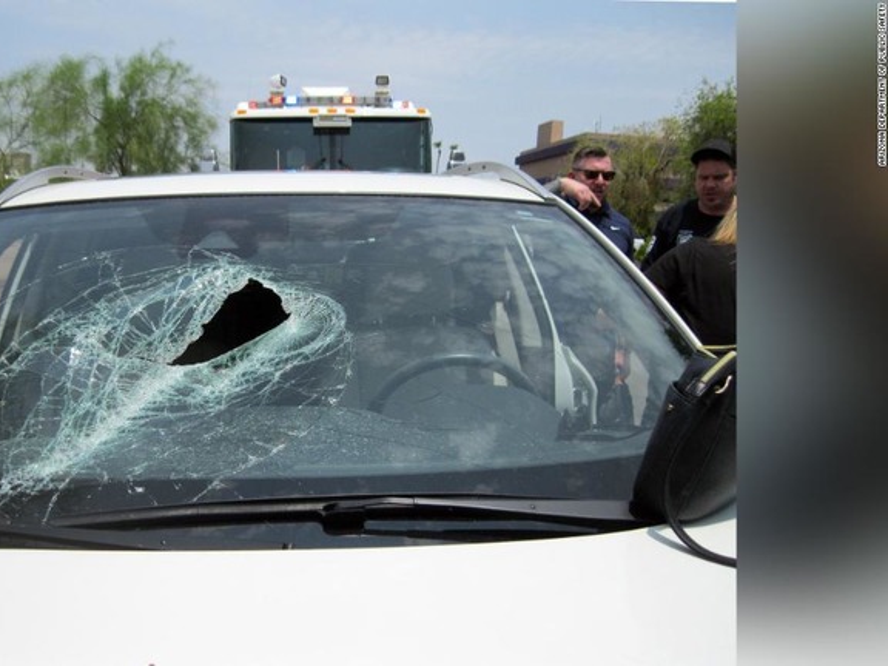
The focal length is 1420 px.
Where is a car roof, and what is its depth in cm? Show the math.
Location: (273, 185)
Edges: (0, 204), (537, 195)
Size in pixels = sqrt((537 - 0)^2 + (204 - 195)^2) = 537 px
Actual size ≈ 102.3 cm
Distance from the camera = focal length * actual size / size in pixels = 1420 * 102.3 / 537 = 270.5 cm
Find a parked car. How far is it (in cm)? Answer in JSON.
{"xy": [275, 433], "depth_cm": 223.9}
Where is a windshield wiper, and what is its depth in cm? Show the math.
Location: (366, 509)
Edges: (47, 523), (643, 523)
Size in pixels = 643 - 47 = 596 px
Actual size ≈ 87.3 cm
Distance from the camera = focal length * actual size / size in pixels = 1420 * 87.3 / 596 = 208.0 cm
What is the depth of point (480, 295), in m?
2.54
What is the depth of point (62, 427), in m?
2.28
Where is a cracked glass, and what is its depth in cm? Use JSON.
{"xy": [264, 355], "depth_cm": 237.2}
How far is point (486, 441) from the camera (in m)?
2.25
